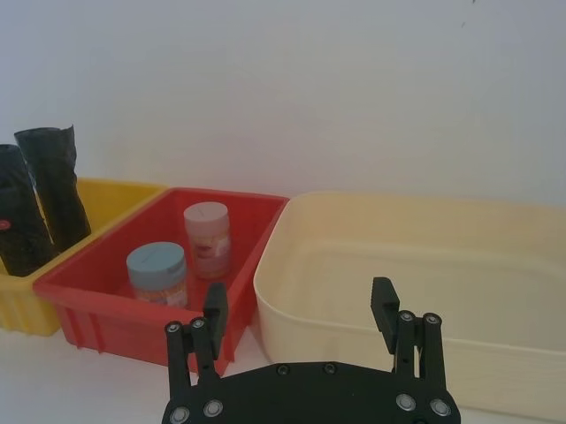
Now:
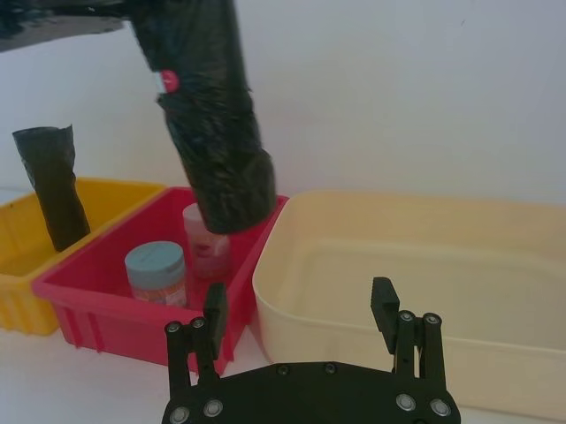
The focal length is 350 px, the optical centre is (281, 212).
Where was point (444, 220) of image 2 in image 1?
[444, 221]
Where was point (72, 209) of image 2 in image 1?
[73, 210]
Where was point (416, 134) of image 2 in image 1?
[417, 135]
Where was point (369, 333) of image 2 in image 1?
[368, 334]
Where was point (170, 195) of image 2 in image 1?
[171, 196]
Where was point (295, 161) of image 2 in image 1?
[296, 162]
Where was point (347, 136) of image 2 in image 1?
[347, 137]
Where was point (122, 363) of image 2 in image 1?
[123, 363]
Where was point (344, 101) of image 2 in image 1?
[344, 102]
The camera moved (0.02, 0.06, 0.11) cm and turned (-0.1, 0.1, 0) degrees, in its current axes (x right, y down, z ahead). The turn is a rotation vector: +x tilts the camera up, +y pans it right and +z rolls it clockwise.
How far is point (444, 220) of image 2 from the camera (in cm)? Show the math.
Match in image 1: (444, 221)
Lens distortion: small
Corrected for the turn = (444, 221) rotated by (0.1, -0.1, 0) degrees = (443, 220)
Parallax in x = 443 - 444 = -1 px, too small to triangulate
Depth by eye ≈ 41.7 cm
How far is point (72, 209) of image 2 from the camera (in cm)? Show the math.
Match in image 1: (73, 210)
Lens distortion: small
Corrected for the turn = (73, 210) rotated by (0.1, -0.1, 0) degrees = (72, 209)
Parallax in x = 72 - 72 = 0 px, too small to triangulate
Depth by eye ≈ 43.1 cm
